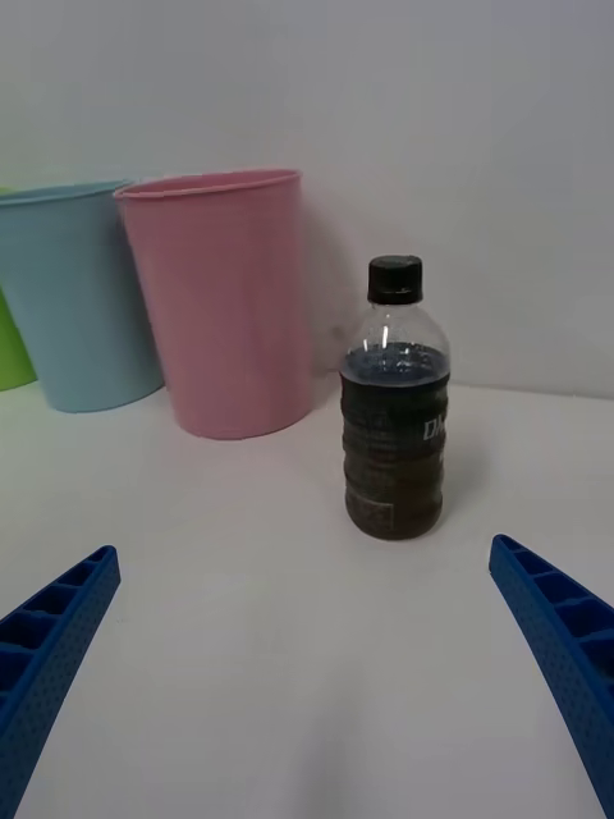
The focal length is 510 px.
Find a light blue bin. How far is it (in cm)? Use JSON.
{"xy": [74, 294], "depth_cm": 49.2}
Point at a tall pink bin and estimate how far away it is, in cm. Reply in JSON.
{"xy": [220, 302], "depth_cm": 41.2}
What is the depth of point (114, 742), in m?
0.240
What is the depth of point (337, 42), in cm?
43.3
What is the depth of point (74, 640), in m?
0.112
